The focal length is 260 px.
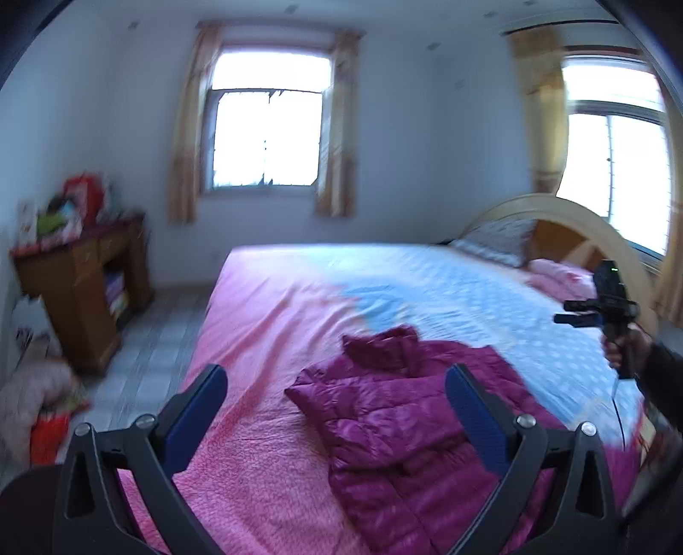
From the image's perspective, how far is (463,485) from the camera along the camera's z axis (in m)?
0.23

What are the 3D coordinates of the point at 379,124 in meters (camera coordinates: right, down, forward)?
(0.410, -1.463, 1.955)

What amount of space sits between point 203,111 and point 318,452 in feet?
7.62

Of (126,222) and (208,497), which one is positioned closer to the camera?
(208,497)

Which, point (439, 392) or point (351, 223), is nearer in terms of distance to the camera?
point (439, 392)

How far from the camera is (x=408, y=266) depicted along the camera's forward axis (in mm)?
1172

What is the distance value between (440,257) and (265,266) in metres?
0.95

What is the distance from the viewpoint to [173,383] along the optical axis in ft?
3.51

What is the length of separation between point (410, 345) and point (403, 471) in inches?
10.27

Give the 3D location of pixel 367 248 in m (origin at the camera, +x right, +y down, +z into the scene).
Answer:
(0.194, -0.238, 1.458)

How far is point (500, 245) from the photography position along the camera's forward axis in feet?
4.81

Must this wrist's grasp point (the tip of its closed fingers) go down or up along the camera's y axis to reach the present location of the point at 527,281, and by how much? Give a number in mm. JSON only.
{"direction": "up", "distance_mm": 78}

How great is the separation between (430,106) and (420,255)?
1783 millimetres

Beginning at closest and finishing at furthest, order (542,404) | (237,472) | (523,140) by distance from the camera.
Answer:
1. (237,472)
2. (542,404)
3. (523,140)

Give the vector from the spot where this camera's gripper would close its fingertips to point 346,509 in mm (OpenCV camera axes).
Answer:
(15, 205, 82)

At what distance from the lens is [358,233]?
7.491 feet

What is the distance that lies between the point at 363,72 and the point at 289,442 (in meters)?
2.58

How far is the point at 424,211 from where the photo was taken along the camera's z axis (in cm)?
238.1

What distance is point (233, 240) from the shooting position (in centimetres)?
198.3

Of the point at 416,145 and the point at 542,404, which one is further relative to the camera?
the point at 416,145

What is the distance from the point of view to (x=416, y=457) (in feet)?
0.90

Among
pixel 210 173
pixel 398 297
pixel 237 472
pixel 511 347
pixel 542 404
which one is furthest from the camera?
pixel 210 173

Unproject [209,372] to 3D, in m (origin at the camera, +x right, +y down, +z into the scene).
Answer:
(-0.050, 0.033, 0.093)

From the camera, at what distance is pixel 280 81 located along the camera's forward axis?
5.505ft

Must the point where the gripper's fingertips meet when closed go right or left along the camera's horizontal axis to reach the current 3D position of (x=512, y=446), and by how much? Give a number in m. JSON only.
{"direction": "right", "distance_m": 0.054}

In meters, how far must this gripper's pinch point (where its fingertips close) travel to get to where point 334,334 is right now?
0.46

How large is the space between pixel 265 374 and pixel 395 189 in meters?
2.20
